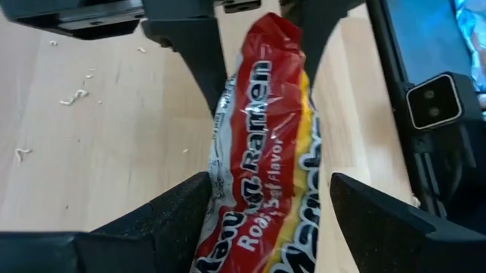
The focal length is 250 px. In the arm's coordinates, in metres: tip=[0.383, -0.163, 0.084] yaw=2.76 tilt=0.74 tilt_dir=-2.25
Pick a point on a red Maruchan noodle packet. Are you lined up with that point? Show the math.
Red Maruchan noodle packet: at (259, 238)
Going straight down, the gripper lands at: (267, 181)
Gap right in the image ≈ -0.010 m
Gap up in the image ≈ -0.022 m
Image right, in the arm's axes = (cos(yaw), sin(yaw)) = (cos(2.76), sin(2.76)) = (-0.928, 0.372)
Image up, in the arm's axes = (-sin(yaw), cos(yaw)) = (-0.372, -0.928)
Move = gap right × image right + gap up × image up = -0.010 × (-0.928, 0.372) + (-0.022) × (-0.372, -0.928) = (0.017, 0.017) m
New position = tip + move = (0.383, -0.163) + (0.017, 0.017) = (0.400, -0.146) m
Length of the move = √(0.017² + 0.017²) = 0.024 m
Lined up (within 0.02 m)? 0.024 ≥ 0.02, so no
